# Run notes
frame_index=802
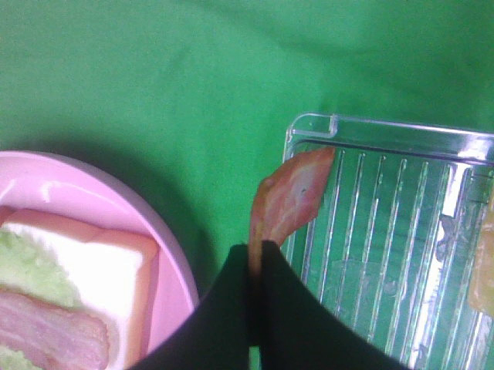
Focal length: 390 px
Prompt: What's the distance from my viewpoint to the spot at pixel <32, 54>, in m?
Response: 0.252m

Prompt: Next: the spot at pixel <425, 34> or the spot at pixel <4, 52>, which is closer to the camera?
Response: The spot at pixel <425, 34>

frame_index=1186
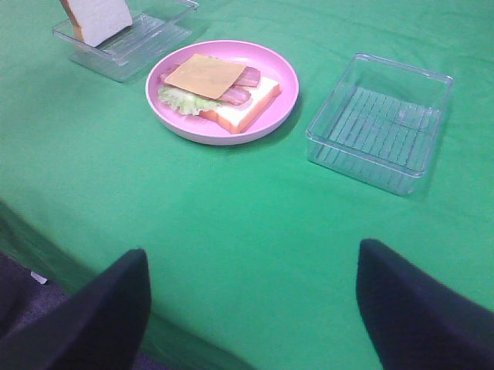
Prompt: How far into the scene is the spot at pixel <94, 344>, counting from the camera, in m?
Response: 0.081m

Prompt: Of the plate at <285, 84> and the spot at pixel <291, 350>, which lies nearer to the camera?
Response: The spot at pixel <291, 350>

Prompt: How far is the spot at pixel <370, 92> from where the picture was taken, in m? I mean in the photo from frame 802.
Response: 0.215m

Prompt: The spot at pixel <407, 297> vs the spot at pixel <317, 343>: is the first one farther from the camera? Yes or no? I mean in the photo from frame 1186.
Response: No

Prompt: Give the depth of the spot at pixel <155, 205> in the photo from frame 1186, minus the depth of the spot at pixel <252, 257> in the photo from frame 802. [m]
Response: 0.317m

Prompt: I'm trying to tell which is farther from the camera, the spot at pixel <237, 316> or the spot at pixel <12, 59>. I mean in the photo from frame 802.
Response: The spot at pixel <12, 59>

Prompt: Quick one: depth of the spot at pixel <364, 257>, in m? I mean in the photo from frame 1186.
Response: 0.112m

